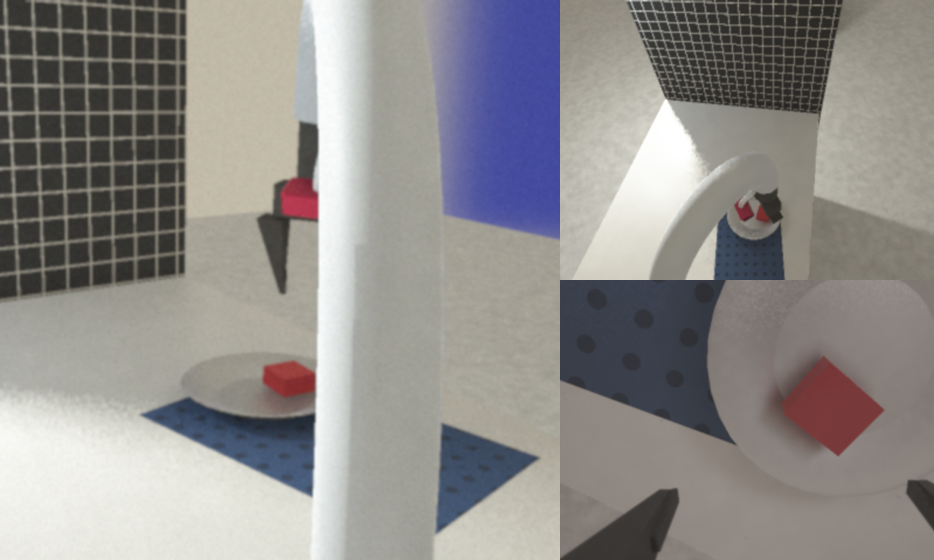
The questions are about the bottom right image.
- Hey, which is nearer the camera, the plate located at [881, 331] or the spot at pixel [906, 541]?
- The plate located at [881, 331].
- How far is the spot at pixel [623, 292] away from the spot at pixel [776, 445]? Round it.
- 13 centimetres.
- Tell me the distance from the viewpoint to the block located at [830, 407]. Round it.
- 20 centimetres.
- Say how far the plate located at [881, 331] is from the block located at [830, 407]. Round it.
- 6 centimetres.
